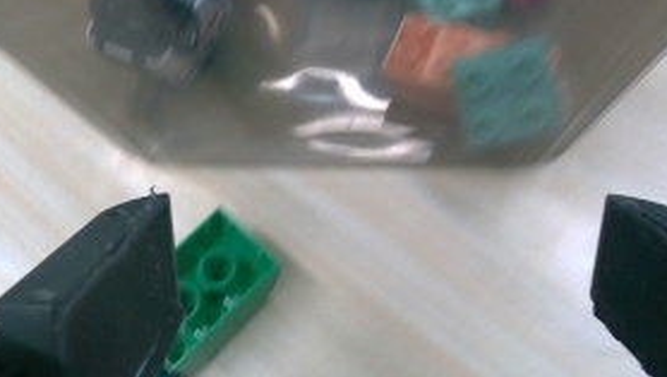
**Say the depth of the spot at (80, 176). No need to be exact. Write numbers in words.**
two hundred twenty-four millimetres

**Say the depth of the spot at (596, 111). No need to be exact. Write numbers in words.**
one hundred sixty-seven millimetres

**Say the depth of the green brick at (219, 298). No need to be exact. Write numbers in words.**
one hundred eighty millimetres

**Say the depth of the dark toy at (157, 13). No need to be exact. Write numbers in words.**
one hundred nineteen millimetres

**Say the depth of the spot at (149, 171). No need to be exact. Write numbers in words.**
two hundred twenty-three millimetres

**Say the depth of the spot at (581, 42). No need to be exact. Write numbers in words.**
one hundred twenty-seven millimetres

**What distance separates the spot at (629, 267) from the camera? No need to be exact. Write numbers in words.**
eighty-four millimetres

**What distance separates the spot at (490, 217) from the camera? No need to be exact. Write numbers in words.**
two hundred three millimetres

